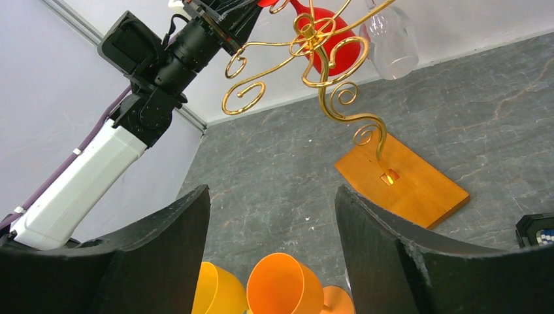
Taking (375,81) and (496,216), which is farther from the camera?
(375,81)

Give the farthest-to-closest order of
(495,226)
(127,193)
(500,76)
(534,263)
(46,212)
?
(127,193)
(500,76)
(495,226)
(46,212)
(534,263)

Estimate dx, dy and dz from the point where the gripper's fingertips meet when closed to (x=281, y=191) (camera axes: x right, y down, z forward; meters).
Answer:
(0.014, 0.061, 0.502)

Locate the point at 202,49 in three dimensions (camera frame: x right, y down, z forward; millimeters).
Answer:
(-102, -151, 392)

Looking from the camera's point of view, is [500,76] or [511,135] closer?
[511,135]

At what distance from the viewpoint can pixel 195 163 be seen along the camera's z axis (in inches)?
37.15

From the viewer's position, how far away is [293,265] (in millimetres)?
361

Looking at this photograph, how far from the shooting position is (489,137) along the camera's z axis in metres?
0.45

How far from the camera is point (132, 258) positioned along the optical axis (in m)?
0.07

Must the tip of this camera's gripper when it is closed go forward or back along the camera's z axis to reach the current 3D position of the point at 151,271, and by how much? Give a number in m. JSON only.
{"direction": "back", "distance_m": 0.072}

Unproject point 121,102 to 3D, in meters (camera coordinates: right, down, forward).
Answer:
(-0.213, -0.077, 0.387)

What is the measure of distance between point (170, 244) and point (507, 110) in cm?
56.5

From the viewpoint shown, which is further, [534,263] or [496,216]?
[496,216]

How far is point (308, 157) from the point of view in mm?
659

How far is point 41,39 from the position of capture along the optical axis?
2.358 feet

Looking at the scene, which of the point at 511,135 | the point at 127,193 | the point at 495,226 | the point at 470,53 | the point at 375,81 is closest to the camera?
the point at 495,226

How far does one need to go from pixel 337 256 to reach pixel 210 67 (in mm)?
628

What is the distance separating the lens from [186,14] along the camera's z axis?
40.9 centimetres

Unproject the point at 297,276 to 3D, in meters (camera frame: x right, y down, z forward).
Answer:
(0.030, 0.159, 0.380)

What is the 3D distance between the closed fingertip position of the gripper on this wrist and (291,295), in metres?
0.30

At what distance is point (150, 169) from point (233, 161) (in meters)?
0.30

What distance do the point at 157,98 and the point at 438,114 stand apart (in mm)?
489

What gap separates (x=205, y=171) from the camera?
88.2 cm

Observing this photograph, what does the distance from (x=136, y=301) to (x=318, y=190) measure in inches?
21.22

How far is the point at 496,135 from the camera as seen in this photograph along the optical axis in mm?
450

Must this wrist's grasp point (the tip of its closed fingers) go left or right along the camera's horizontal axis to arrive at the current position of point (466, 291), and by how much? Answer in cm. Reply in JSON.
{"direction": "right", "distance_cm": 3.7}

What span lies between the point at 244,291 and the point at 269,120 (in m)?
0.50
